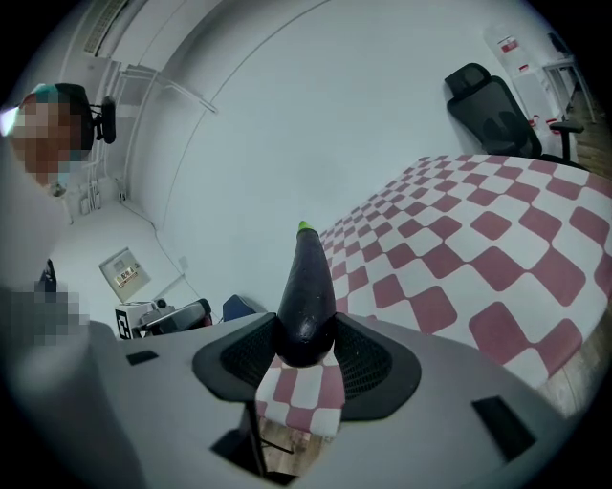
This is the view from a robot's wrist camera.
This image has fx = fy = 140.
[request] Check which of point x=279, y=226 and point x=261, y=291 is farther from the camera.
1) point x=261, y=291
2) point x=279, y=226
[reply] 1)
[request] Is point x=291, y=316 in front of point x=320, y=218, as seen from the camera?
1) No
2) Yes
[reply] 2)
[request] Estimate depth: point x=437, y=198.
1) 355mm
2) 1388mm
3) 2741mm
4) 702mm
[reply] 1)
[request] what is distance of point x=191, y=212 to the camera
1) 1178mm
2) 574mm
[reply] 1)
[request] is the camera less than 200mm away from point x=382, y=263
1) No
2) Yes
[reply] 1)
